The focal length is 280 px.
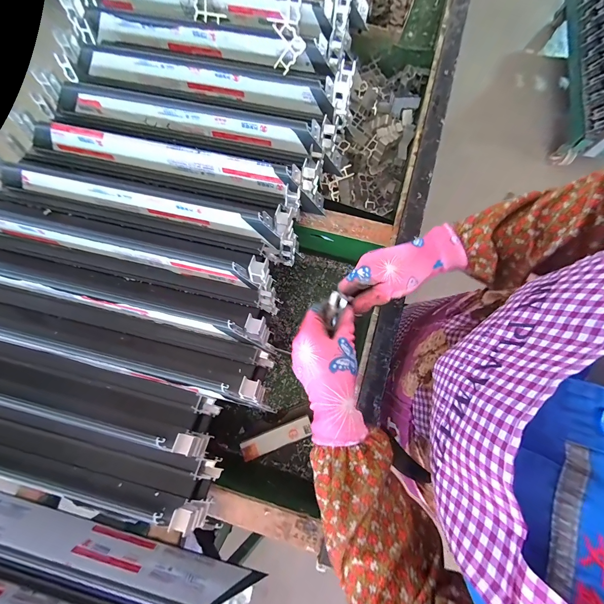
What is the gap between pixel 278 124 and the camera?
0.454m

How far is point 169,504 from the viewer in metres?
0.372

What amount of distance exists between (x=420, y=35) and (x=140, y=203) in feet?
2.912

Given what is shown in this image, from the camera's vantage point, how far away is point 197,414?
0.407m

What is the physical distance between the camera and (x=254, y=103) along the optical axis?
51.1cm

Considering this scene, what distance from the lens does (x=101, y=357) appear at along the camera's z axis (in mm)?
391

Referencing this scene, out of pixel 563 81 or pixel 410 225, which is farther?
pixel 563 81

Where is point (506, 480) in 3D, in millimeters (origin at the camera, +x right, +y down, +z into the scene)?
(105, 92, 146)

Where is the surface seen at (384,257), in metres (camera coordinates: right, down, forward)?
(0.100, -0.054, 0.345)

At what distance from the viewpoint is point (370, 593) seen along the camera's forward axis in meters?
0.228

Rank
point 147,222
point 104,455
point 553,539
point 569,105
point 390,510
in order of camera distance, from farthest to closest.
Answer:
point 569,105, point 147,222, point 104,455, point 390,510, point 553,539

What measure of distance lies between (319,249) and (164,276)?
1.022 ft

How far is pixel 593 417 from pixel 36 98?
0.807 meters

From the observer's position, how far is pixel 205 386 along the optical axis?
0.375 meters

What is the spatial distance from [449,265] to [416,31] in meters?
0.854

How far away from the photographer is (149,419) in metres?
0.400

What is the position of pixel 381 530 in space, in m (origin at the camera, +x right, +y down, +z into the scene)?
(0.070, 0.201, 0.250)

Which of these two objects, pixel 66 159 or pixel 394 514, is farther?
pixel 66 159

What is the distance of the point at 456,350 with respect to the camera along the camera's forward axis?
9.93 inches

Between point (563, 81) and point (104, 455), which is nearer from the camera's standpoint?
point (104, 455)

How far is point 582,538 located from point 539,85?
7.134ft

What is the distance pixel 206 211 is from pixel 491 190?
1.848 m

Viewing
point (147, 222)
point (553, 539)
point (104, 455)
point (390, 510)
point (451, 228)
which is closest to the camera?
point (553, 539)
